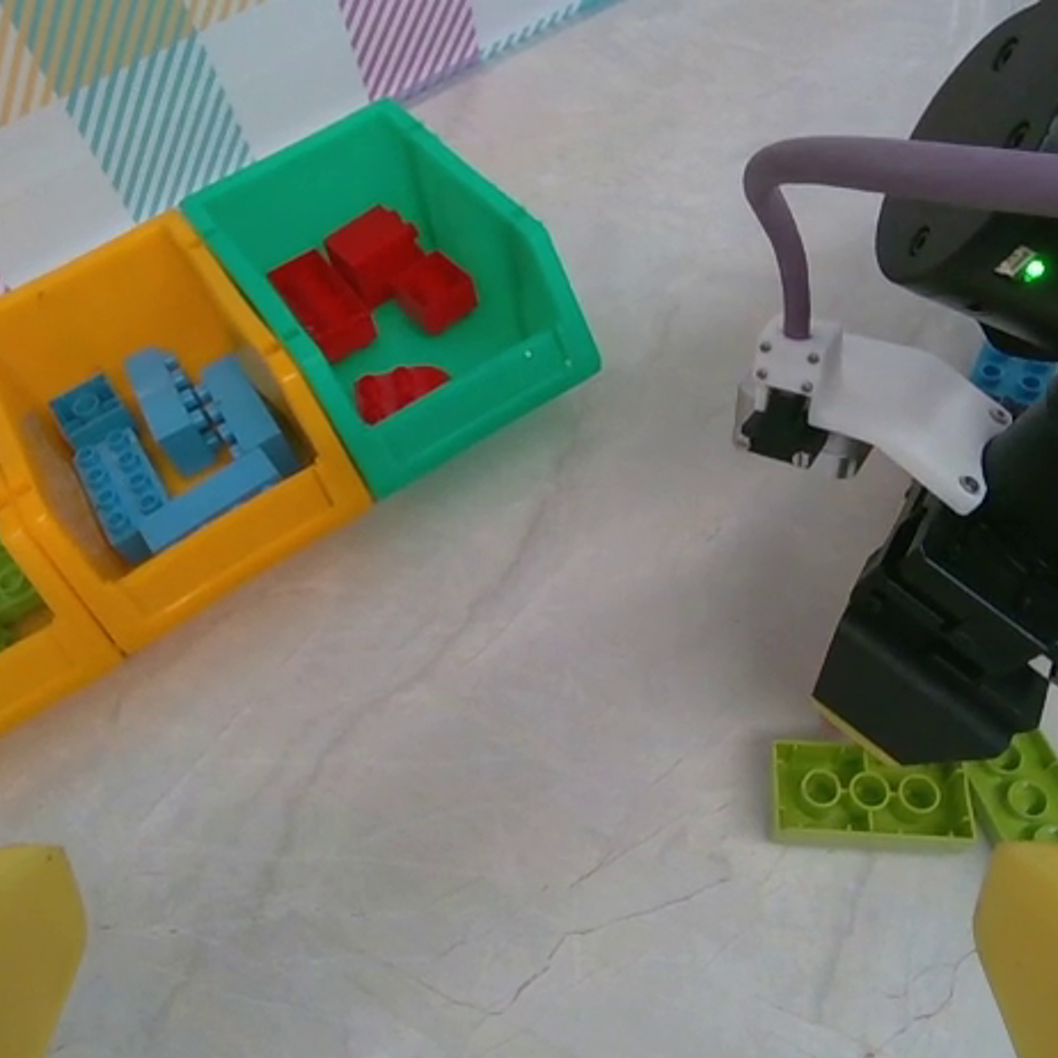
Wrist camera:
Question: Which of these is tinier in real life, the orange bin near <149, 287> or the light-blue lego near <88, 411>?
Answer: light-blue lego

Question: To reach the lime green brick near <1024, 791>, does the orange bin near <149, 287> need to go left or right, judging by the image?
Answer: right

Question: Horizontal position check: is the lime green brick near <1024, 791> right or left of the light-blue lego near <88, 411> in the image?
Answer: right

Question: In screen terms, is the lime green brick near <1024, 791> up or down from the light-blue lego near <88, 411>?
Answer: down

